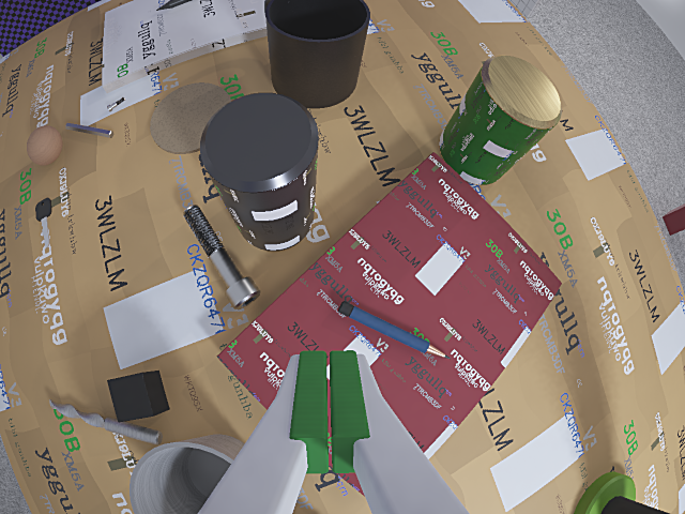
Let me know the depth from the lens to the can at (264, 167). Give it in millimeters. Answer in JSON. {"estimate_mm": 173}
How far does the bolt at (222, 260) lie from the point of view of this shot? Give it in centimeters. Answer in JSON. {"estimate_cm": 26.2}
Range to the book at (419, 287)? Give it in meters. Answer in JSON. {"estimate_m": 0.268}
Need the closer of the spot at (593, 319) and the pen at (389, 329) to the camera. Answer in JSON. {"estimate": "pen at (389, 329)"}
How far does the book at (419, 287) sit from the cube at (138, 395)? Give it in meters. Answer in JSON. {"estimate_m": 0.228}
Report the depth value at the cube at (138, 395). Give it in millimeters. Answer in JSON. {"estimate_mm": 217}
